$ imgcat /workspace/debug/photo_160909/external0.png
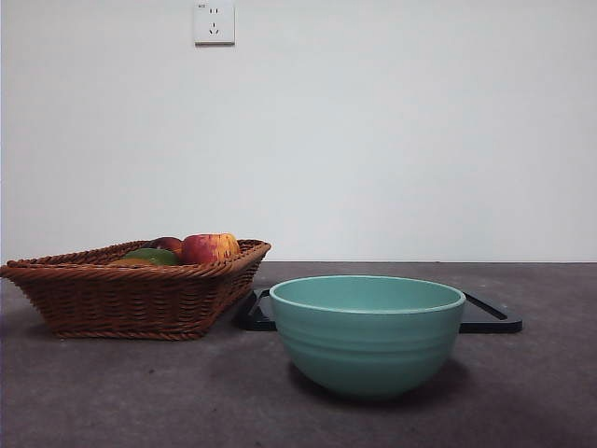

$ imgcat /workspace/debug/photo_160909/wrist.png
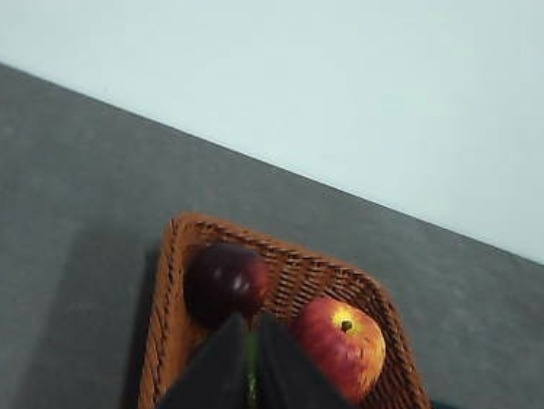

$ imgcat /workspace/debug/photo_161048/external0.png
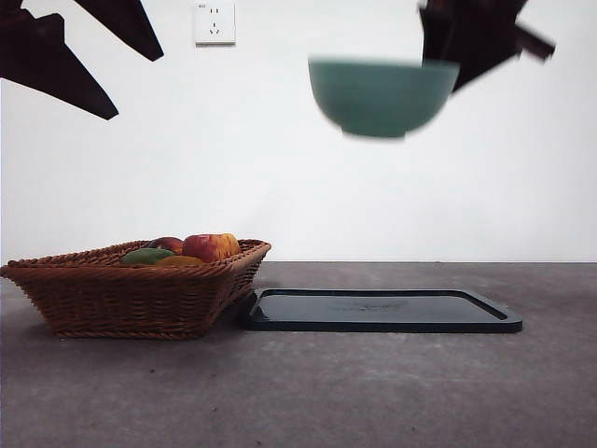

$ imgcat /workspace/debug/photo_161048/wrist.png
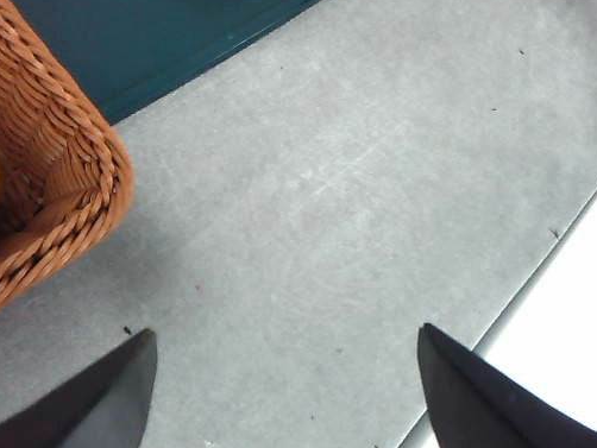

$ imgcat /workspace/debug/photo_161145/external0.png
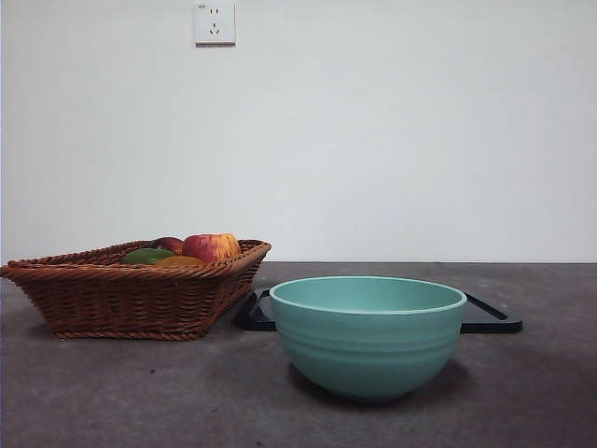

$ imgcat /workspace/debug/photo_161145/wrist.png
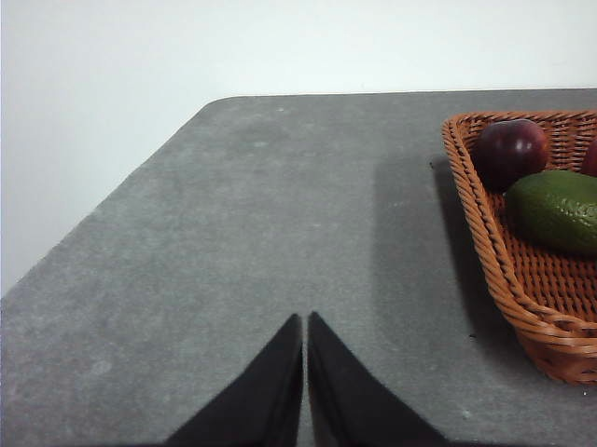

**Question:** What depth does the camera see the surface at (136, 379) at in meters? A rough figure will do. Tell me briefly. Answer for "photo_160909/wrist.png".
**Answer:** 0.44m, roughly.

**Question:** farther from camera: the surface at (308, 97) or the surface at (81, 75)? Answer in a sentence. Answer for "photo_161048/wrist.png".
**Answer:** It's the surface at (308, 97).

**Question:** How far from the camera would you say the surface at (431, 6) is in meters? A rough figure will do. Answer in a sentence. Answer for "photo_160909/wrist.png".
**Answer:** That's 0.74m.

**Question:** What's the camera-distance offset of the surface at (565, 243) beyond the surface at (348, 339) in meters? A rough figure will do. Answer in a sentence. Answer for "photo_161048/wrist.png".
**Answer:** It's 0.09m deeper.

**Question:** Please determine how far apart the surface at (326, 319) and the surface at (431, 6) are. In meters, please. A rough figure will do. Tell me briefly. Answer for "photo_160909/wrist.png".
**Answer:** About 0.44m.

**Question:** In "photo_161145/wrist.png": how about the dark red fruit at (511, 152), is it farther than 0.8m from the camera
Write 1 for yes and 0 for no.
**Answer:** 0

